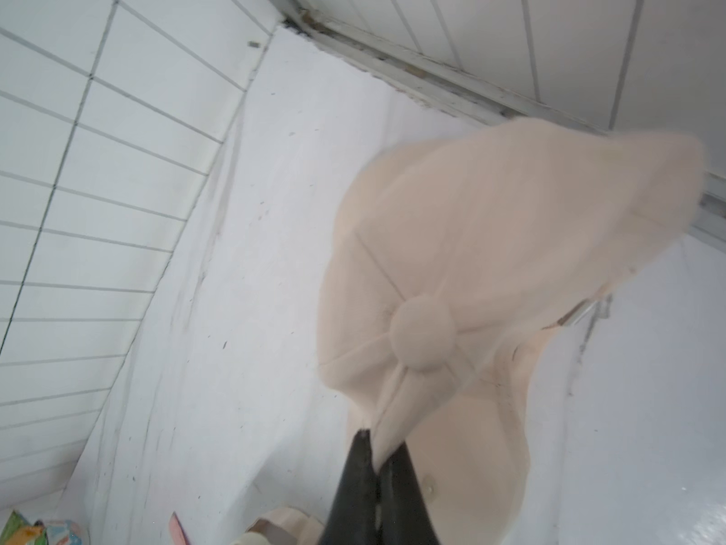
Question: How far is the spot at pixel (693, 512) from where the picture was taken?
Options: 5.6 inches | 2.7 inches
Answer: 5.6 inches

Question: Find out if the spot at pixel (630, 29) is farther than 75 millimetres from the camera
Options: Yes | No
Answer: Yes

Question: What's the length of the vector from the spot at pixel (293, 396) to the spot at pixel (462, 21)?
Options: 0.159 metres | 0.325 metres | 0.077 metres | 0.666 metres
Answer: 0.325 metres

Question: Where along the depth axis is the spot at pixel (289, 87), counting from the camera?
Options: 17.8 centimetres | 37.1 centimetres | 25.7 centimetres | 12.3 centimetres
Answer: 37.1 centimetres

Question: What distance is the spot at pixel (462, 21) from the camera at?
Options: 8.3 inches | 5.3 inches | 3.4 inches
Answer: 8.3 inches

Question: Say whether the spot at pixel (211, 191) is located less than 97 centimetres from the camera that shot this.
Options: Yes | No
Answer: Yes

